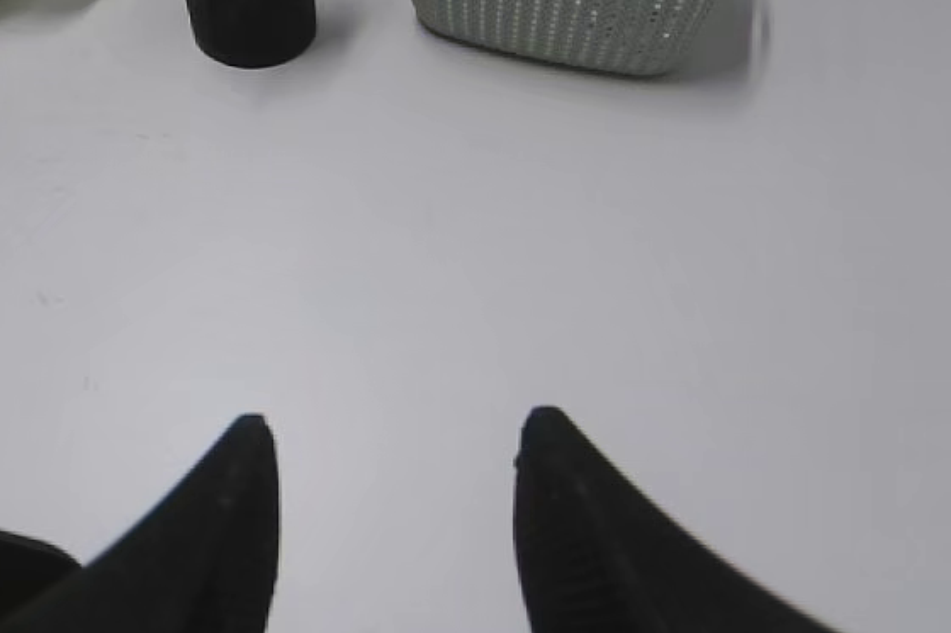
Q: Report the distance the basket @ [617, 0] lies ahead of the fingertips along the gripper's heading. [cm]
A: Approximately 37.1 centimeters.
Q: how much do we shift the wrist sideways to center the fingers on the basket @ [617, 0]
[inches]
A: 4.8 inches right or so.
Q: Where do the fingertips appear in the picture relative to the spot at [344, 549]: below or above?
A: In the picture, the fingertips are above the spot at [344, 549].
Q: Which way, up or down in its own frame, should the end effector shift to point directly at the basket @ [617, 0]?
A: The gripper should go up.
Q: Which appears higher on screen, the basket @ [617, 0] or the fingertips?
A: The basket @ [617, 0] is higher in the photo.
